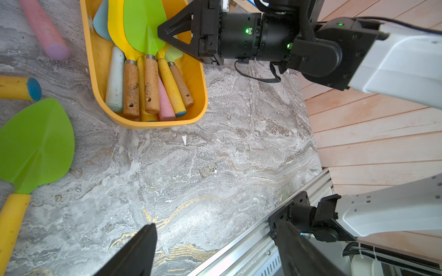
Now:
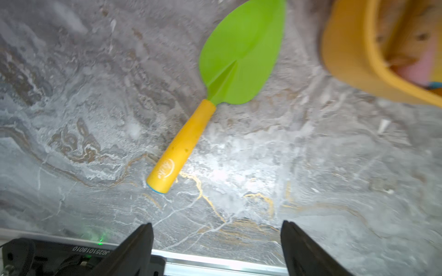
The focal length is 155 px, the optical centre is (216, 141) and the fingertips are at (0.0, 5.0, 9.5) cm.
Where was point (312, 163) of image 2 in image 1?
[154, 185]
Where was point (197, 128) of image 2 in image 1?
[13, 223]
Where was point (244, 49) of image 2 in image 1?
[40, 140]
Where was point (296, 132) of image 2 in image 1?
[127, 172]
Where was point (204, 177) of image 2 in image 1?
[53, 261]
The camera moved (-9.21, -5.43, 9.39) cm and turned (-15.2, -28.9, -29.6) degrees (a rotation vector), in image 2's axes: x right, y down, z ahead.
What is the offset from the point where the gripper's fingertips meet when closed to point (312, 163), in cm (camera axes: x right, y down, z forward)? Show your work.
Match in image 1: (154, 185)
Lens distortion: small
Without the rotation = (154, 185) rotated by (15.2, 28.9, 29.6) degrees = (231, 128)
Disparity in x = 231 - 312 = -81 px
Pixels from centre = 231 - 216 = 15 px
Depth = (focal length * move right - pixels from centre * move ahead) / disparity = (155 * (-9.21) - 15 * 9.39) / (-81) = (-1427.55 - 140.85) / (-81) = -1568.4 / (-81) = 19.4 cm
Right of the camera ≈ 12.0 cm
Down from the camera ≈ 2.6 cm
From the fingertips = (right, down, depth) - fingertips = (12.0, 2.6, 19.4) - (0.0, 5.0, 9.5) = (12.0, -2.4, 9.9) cm
Between the fingers? no
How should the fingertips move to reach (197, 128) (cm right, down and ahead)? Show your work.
Match in image 1: (13, 223)
Lens distortion: small
Without the rotation = (13, 223) rotated by (15.2, 28.9, 29.6) degrees = (148, 104)
Disparity in x = 148 - 197 = -49 px
Pixels from centre = 148 - 216 = -68 px
Depth = (focal length * move right - pixels from centre * move ahead) / disparity = (155 * (-9.21) - (-68) * 9.39) / (-49) = (-1427.55 - (-638.52)) / (-49) = -789.03 / (-49) = 16.1 cm
Right of the camera ≈ -2.1 cm
Down from the camera ≈ -1.2 cm
From the fingertips = (right, down, depth) - fingertips = (-2.1, -1.2, 16.1) - (0.0, 5.0, 9.5) = (-2.1, -6.2, 6.6) cm
Between the fingers? no
